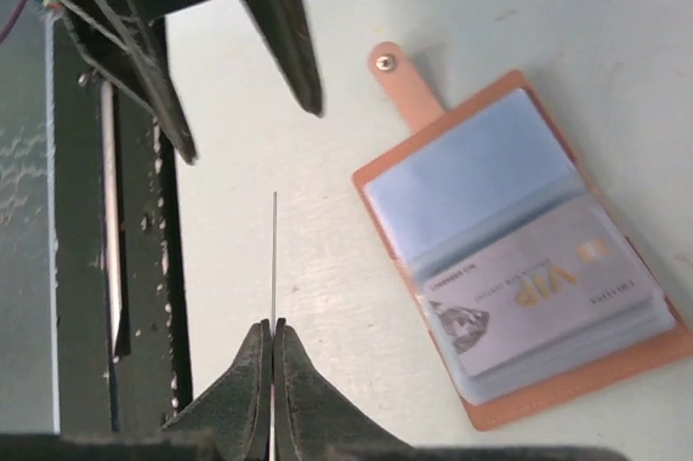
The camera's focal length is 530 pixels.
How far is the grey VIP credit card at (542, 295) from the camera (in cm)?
25.3
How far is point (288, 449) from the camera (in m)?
0.068
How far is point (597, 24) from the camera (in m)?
0.263
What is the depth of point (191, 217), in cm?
38.0
